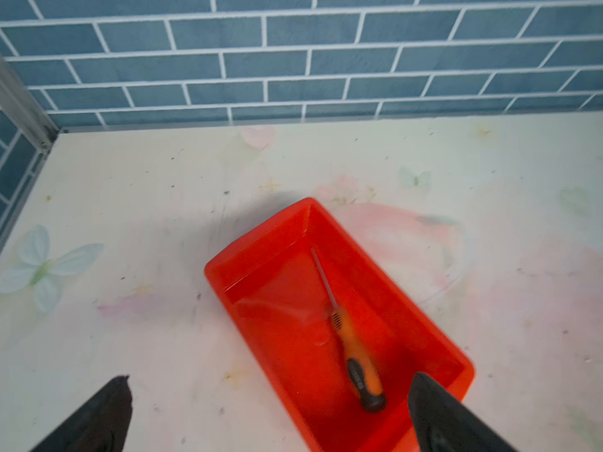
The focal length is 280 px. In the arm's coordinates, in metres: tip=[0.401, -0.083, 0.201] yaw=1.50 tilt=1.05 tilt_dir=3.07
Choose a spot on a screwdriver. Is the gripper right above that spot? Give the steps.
Screwdriver: at (343, 331)
Where the gripper would land: (264, 405)
Offset right in the image ≈ 0.076 m
Offset up in the image ≈ 0.055 m
Image right, in the arm's axes = (cos(yaw), sin(yaw)) = (cos(1.50), sin(1.50)) = (0.071, 0.997)
Image up, in the arm's axes = (-sin(yaw), cos(yaw)) = (-0.997, 0.071)
Move = offset right × image right + offset up × image up = 0.076 × (0.071, 0.997) + 0.055 × (-0.997, 0.071) = (-0.049, 0.080) m
Goal = tip + move = (0.401, -0.083) + (-0.049, 0.080) = (0.352, -0.003) m
Length of the move = √((-0.049)² + 0.080²) = 0.094 m
Lined up (within 0.02 m)? 0.094 ≥ 0.02, so no
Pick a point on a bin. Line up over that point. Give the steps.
Bin: at (256, 235)
Where the gripper would land: (264, 405)
Offset right in the image ≈ -0.007 m
Offset up in the image ≈ 0.131 m
Image right, in the arm's axes = (cos(yaw), sin(yaw)) = (cos(1.50), sin(1.50)) = (0.071, 0.997)
Image up, in the arm's axes = (-sin(yaw), cos(yaw)) = (-0.997, 0.071)
Move = offset right × image right + offset up × image up = -0.007 × (0.071, 0.997) + 0.131 × (-0.997, 0.071) = (-0.131, 0.002) m
Goal = tip + move = (0.401, -0.083) + (-0.131, 0.002) = (0.270, -0.081) m
Length of the move = √((-0.131)² + 0.002²) = 0.131 m
Lined up to begin with (within 0.02 m)? 0.131 ≥ 0.02, so no
